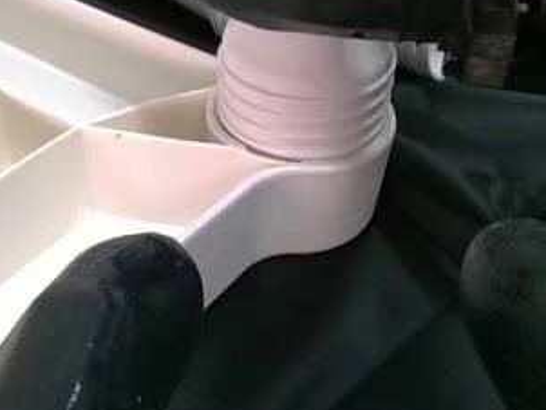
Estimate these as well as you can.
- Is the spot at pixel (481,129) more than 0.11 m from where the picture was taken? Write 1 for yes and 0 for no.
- 1
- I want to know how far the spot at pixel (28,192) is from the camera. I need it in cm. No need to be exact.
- 17 cm
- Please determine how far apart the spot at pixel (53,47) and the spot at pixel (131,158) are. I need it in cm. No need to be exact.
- 7 cm
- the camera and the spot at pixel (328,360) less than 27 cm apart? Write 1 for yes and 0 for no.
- 1
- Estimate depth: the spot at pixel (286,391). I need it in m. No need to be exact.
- 0.18 m
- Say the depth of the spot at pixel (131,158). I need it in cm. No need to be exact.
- 18 cm
